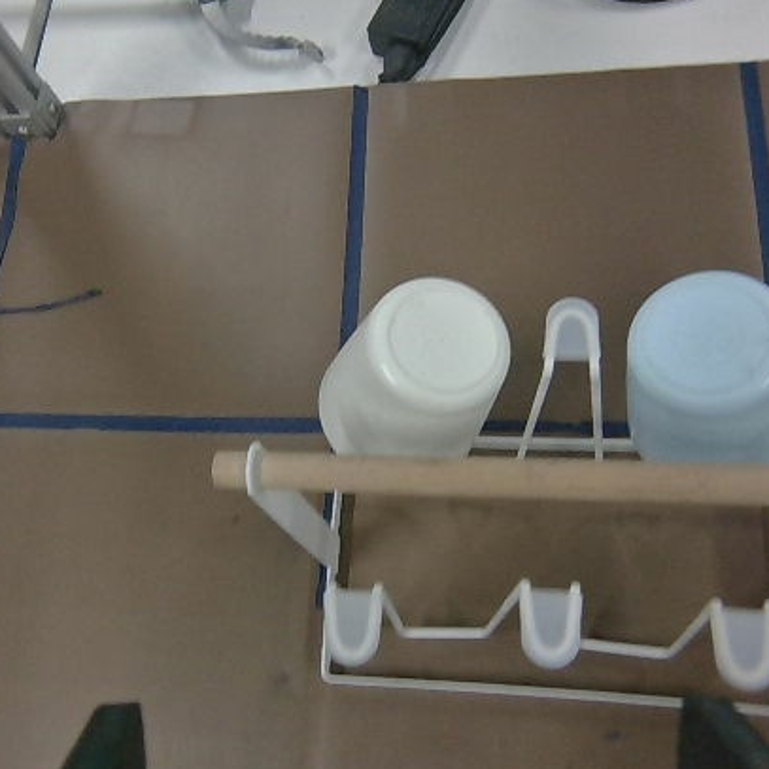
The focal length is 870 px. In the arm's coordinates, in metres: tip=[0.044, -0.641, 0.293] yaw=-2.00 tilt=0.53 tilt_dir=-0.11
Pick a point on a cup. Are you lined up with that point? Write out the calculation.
Cup: pixel (410, 384)
Going straight down, the gripper lands at: (484, 758)
Gap right in the picture ≈ -0.010 m
Gap up in the picture ≈ 0.124 m
Picture right, in the arm's axes = (cos(yaw), sin(yaw)) = (cos(-2.00), sin(-2.00)) = (-0.416, -0.909)
Picture up, in the arm's axes = (-sin(yaw), cos(yaw)) = (0.909, -0.416)
Move = gap right · picture right + gap up · picture up = -0.010 · (-0.416, -0.909) + 0.124 · (0.909, -0.416) = (0.117, -0.042) m
Target = tip + move = (0.044, -0.641) + (0.117, -0.042) = (0.161, -0.683) m
Distance to move = √(0.117² + (-0.042)²) = 0.124 m
Lined up (within 0.02 m)? 0.124 ≥ 0.02, so no
